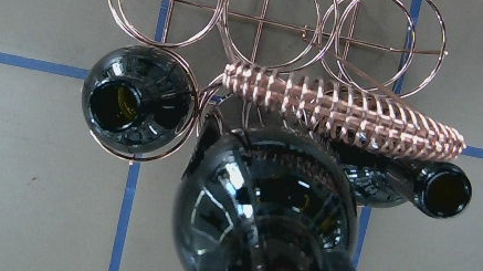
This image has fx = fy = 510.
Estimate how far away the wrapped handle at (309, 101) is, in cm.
19.2
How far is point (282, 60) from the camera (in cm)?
49.8
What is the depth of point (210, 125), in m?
0.257
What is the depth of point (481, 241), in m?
0.534
